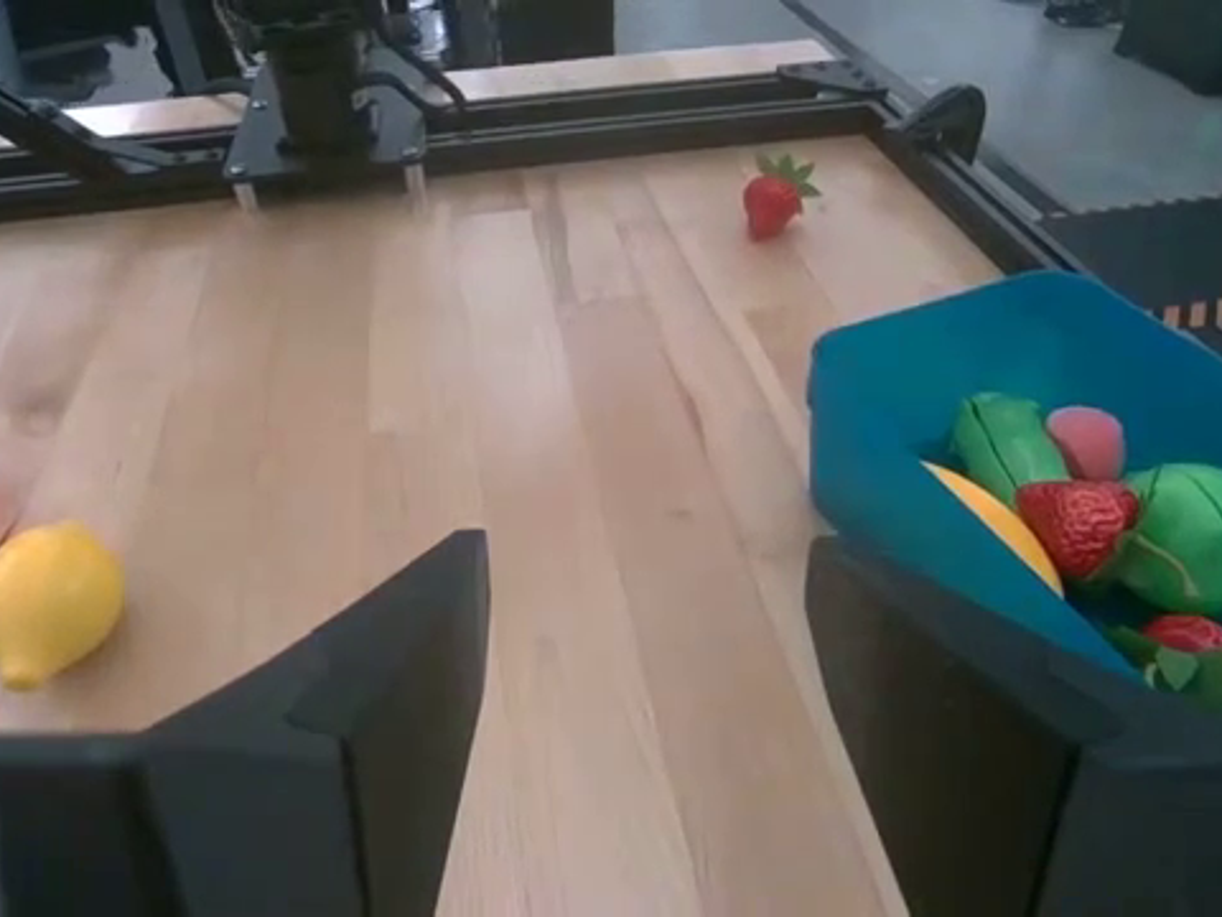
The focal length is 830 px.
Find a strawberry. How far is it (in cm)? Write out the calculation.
Pixel: (1078, 513)
Edges: (1078, 482), (1078, 576)
Span in pixels = 576 - 482 = 94 px
Actual span ≈ 3.0 cm
Depth = focal length × actual span / span in pixels = 830 × 3.0 / 94 = 26.5 cm
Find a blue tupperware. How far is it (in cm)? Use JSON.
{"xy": [1039, 334], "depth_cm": 33.3}
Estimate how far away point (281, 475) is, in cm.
35.1
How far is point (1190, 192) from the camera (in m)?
2.246
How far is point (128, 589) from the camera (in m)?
0.310
